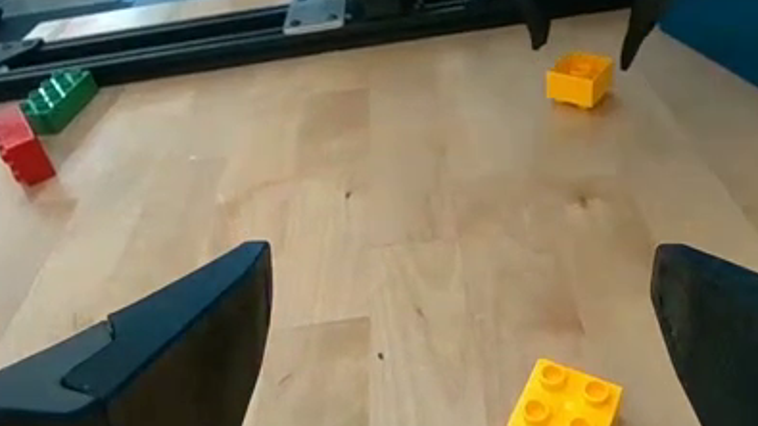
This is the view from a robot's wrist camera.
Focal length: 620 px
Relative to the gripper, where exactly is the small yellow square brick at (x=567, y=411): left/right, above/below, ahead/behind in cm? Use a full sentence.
To bring the fingertips to the small yellow square brick at (x=567, y=411), the gripper must move 4.6 cm right, 9.7 cm down and 7.9 cm forward.
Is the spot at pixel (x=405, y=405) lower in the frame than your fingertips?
Yes.
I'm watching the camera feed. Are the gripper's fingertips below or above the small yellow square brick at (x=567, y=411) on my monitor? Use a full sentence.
In the camera image, the gripper's fingertips are above the small yellow square brick at (x=567, y=411).
